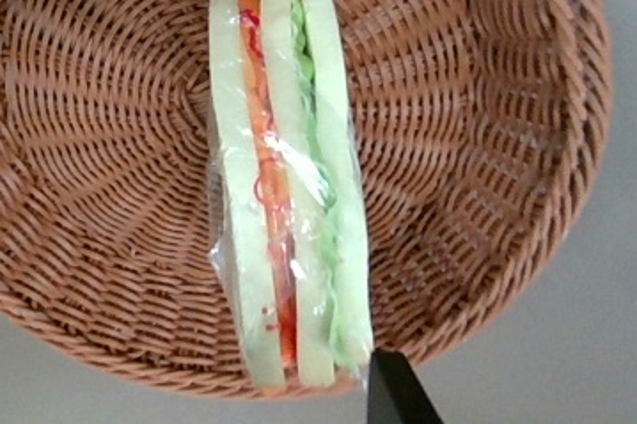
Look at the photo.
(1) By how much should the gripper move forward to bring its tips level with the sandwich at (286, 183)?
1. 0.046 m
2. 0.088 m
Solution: 2
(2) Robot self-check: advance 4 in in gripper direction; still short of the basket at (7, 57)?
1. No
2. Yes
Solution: 2
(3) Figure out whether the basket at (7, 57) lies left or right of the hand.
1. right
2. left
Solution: 2
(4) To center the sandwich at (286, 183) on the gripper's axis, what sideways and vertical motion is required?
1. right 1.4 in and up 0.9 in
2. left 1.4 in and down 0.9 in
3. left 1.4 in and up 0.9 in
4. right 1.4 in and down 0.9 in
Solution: 1
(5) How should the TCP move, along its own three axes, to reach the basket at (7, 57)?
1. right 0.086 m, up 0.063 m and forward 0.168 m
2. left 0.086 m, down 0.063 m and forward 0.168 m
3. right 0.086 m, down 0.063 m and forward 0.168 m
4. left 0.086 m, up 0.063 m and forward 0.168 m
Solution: 4
